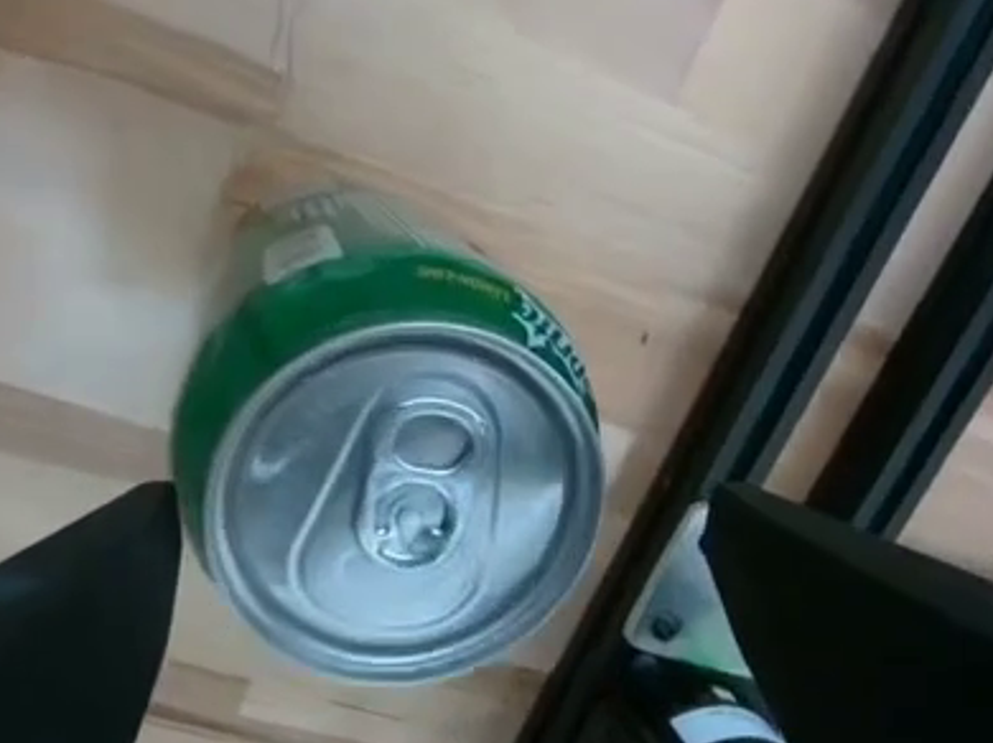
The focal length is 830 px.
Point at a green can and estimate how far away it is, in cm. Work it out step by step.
Position in the image: (388, 444)
Opposite edges: (318, 670), (460, 251)
Apparent span = sqrt((460 - 318)^2 + (670 - 251)^2) = 442 px
Real span: about 6.4 cm
Depth = focal length * real span / apparent span = 830 * 6.4 / 442 = 12.0 cm
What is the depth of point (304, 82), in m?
0.209
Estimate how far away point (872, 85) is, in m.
0.229
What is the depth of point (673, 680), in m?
0.254
